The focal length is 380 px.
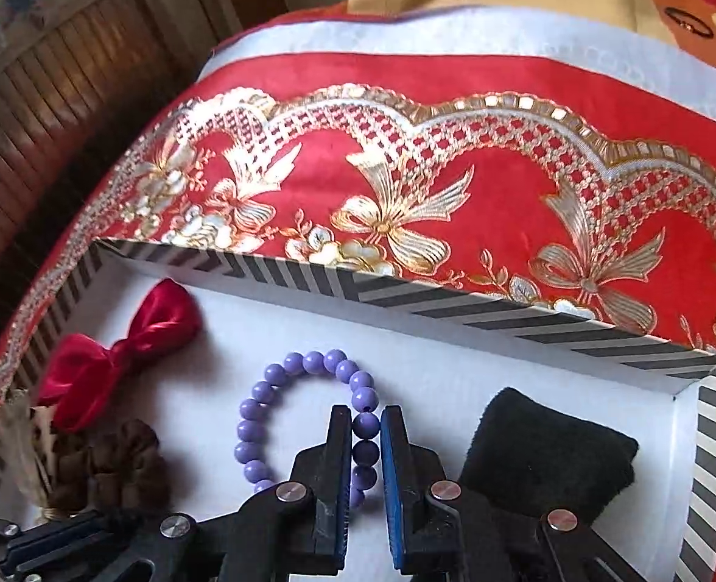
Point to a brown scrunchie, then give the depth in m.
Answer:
(111, 464), 0.122 m

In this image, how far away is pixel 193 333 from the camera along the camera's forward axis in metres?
0.174

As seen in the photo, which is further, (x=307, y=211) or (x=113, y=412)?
(x=307, y=211)

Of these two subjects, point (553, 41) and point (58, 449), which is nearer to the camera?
point (58, 449)

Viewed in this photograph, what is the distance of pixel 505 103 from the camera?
183mm

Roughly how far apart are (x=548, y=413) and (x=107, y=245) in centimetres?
24.7

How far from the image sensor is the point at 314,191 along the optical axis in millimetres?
214

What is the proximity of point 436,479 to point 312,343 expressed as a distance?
0.298ft

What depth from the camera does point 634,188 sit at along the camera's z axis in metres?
0.150

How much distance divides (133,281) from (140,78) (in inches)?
16.02

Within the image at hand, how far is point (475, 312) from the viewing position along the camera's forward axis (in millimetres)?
126

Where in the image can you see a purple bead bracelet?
(263,409)

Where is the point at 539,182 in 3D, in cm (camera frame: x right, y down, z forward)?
(9.1, -5.6, 16.9)

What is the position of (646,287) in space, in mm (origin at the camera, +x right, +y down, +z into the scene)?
(140, -5, 144)

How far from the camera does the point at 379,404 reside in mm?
140

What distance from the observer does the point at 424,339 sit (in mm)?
149

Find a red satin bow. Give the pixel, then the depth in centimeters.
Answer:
(123,354), 15.4 centimeters

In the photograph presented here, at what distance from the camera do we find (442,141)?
0.624ft

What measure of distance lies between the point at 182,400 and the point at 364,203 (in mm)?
138

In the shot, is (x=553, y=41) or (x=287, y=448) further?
(x=553, y=41)

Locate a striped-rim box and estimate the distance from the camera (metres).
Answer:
(477, 311), 0.125 metres

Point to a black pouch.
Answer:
(537, 457)
